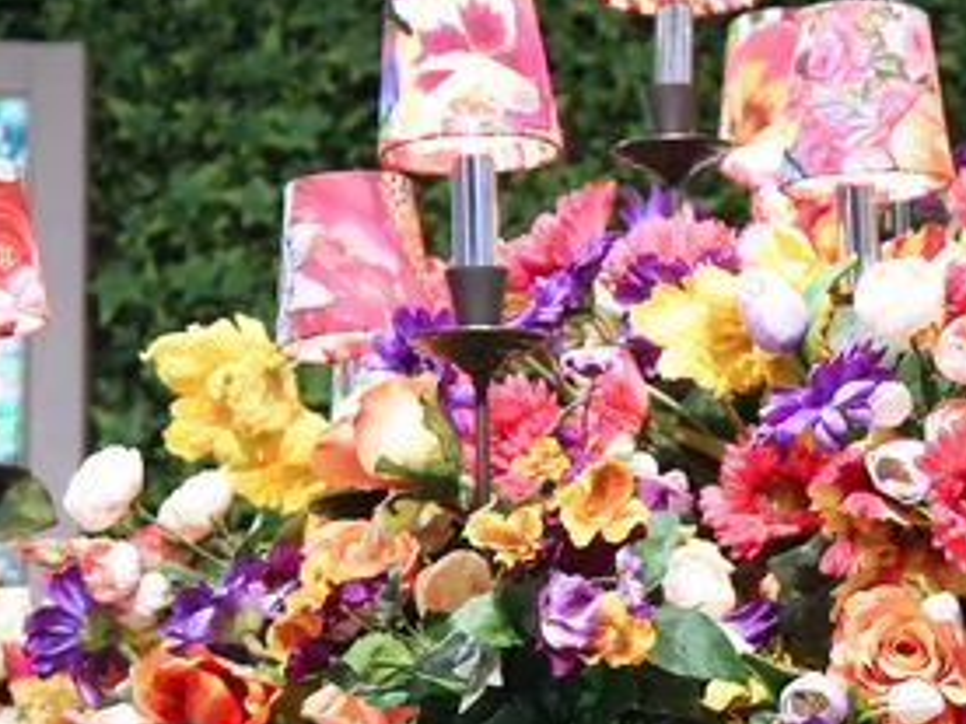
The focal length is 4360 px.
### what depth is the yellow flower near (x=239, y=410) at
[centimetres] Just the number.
257.6

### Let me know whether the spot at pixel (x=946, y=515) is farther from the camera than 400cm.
no

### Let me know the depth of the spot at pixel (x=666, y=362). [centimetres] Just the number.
247.5

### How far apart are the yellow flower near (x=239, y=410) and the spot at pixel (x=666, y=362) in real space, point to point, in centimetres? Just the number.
27.6

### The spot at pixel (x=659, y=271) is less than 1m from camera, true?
no

